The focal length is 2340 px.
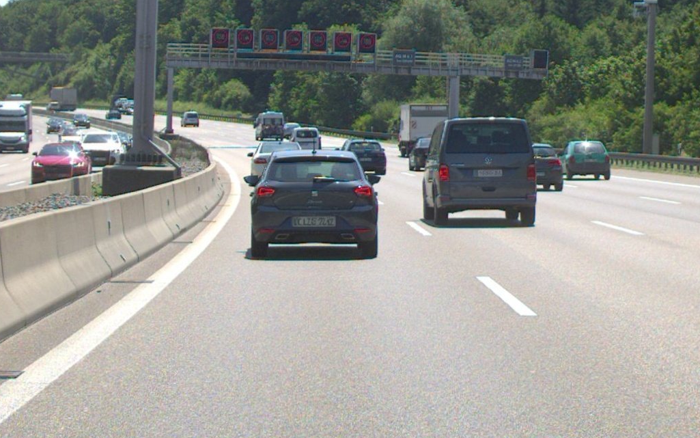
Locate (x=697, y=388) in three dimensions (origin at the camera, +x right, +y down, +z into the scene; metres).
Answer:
(2.16, 1.05, 14.57)

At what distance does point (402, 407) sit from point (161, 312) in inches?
298

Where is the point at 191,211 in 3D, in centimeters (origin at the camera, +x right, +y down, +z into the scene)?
(-259, -12, 3829)

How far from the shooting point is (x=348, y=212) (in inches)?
1151

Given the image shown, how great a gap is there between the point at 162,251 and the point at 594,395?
16.5m

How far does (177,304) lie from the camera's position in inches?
861

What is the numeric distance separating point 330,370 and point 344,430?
3128 millimetres

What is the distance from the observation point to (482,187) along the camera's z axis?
4107cm

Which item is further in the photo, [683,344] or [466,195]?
[466,195]

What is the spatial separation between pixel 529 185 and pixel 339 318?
69.9ft

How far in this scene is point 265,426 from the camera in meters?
12.7

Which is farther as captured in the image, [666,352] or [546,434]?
[666,352]

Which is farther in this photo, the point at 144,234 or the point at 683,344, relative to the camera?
the point at 144,234

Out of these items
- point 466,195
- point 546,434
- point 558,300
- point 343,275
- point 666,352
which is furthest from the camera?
point 466,195

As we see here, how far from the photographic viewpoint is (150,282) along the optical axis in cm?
2508

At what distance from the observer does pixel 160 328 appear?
19.0 m

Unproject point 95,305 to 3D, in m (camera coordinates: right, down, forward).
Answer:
(-2.35, 0.79, 21.63)

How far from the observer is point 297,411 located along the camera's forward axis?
44.5ft

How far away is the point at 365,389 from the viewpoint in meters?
14.5

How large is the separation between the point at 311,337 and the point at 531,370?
3.01 meters

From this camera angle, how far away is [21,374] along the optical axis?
15.5m

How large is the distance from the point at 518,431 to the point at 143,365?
4272 mm

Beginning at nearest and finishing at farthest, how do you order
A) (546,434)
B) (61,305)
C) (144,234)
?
1. (546,434)
2. (61,305)
3. (144,234)
